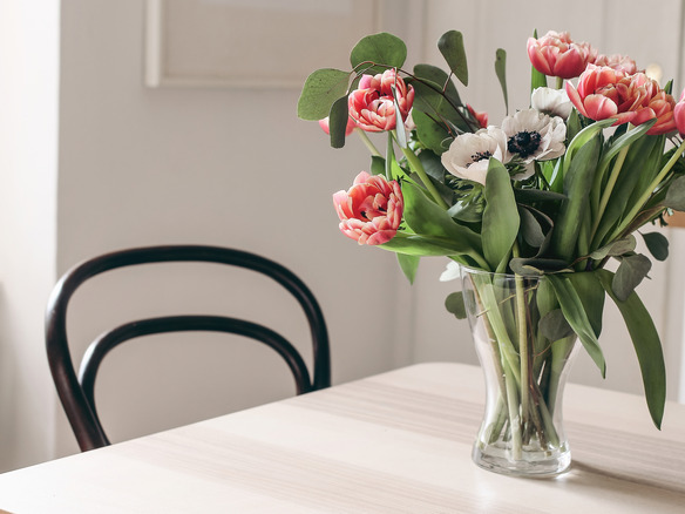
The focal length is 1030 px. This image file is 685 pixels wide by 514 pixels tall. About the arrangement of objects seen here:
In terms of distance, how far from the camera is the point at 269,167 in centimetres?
249

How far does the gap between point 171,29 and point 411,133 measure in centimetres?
126

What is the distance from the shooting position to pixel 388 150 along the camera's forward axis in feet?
3.33

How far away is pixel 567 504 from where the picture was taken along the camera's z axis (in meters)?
0.97

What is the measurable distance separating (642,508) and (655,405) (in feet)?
0.34

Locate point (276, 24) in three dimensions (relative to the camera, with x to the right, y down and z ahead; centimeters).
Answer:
(-15, -54, 240)

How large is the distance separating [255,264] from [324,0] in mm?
1182

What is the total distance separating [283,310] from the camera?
2594 mm

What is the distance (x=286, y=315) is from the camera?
8.54 ft

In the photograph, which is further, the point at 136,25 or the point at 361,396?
the point at 136,25

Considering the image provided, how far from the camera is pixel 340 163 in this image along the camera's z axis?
2696 mm

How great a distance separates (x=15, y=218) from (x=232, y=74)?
570 millimetres

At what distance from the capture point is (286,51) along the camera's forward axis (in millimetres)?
2443

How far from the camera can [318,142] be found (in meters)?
2.61

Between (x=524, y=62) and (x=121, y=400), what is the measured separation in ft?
4.52

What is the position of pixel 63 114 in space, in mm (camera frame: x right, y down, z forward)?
(-545, -279, 2026)

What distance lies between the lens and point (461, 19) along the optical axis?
2.84 m

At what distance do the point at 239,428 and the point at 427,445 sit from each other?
0.70 ft

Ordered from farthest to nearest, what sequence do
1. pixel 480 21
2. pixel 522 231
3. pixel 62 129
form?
1. pixel 480 21
2. pixel 62 129
3. pixel 522 231

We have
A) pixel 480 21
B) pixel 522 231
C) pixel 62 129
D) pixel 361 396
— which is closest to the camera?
pixel 522 231

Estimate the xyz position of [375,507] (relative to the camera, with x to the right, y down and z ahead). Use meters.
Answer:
(0.03, 0.23, 0.94)

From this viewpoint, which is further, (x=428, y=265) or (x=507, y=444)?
(x=428, y=265)

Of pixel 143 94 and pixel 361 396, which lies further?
pixel 143 94
